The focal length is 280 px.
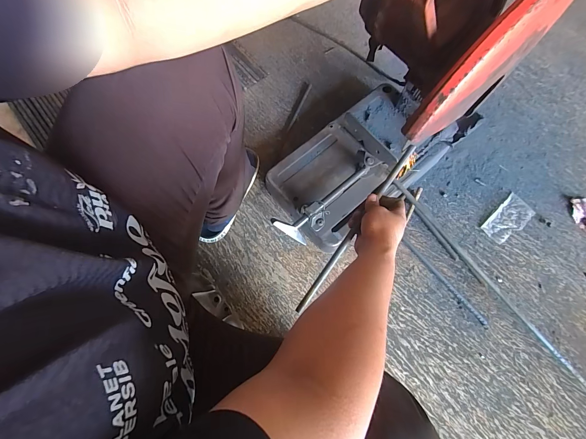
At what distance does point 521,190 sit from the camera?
30.00 inches

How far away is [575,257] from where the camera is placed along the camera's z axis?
2.331 ft

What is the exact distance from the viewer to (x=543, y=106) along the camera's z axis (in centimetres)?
83.3

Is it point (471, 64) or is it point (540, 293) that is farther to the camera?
point (540, 293)

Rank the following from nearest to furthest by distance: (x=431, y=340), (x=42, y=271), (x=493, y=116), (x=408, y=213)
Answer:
1. (x=42, y=271)
2. (x=431, y=340)
3. (x=408, y=213)
4. (x=493, y=116)

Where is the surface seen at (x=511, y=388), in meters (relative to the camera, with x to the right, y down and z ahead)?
(0.486, 0.376, 0.632)

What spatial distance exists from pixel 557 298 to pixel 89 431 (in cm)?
92.0

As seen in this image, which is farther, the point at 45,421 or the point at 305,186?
the point at 305,186

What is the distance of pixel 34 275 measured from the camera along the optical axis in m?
0.129

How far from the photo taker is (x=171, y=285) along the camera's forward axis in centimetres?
29.9

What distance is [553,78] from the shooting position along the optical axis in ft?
2.801

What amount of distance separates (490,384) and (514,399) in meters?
0.054

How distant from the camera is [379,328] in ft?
0.874

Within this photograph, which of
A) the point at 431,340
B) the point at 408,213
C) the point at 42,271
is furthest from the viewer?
the point at 408,213

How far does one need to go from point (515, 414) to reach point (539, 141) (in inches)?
27.75

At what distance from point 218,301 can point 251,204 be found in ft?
0.844

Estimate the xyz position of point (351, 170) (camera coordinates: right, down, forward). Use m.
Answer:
(0.148, -0.123, 0.714)

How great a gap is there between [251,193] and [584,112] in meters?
0.998

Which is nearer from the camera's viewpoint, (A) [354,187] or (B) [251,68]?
(A) [354,187]

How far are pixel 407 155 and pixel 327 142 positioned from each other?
0.282 meters

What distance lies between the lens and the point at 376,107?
75.6 cm

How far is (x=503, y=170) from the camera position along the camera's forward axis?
2.564 feet

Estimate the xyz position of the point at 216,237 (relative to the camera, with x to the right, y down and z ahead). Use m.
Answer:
(-0.194, 0.045, 0.719)
